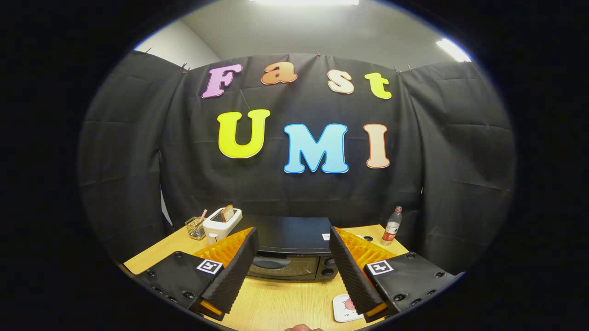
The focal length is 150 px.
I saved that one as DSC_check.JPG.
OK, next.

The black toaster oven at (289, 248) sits 0.318 m from the camera.
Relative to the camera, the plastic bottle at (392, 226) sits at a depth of 0.495 m.
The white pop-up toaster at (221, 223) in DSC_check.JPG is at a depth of 0.452 m.
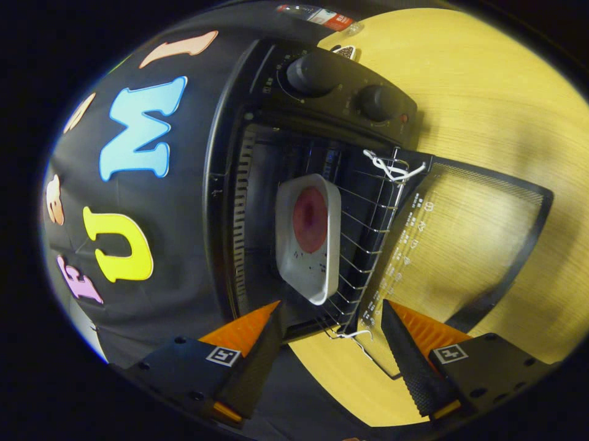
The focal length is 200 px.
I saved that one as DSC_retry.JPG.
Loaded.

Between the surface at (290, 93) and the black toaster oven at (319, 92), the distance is 0.020 m.
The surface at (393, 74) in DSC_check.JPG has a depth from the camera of 0.743 m.
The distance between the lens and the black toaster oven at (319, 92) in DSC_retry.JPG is 0.107 m.
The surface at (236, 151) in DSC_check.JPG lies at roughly 0.740 m from the camera.
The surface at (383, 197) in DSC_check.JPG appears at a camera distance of 0.780 m.
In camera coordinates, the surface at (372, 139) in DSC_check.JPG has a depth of 0.764 m.
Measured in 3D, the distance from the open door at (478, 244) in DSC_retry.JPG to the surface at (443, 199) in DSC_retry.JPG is 0.063 m.
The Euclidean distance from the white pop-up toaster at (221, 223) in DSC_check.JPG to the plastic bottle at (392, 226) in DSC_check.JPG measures 0.689 m.
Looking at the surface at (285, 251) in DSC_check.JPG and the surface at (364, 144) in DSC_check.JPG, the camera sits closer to the surface at (285, 251) in DSC_check.JPG.
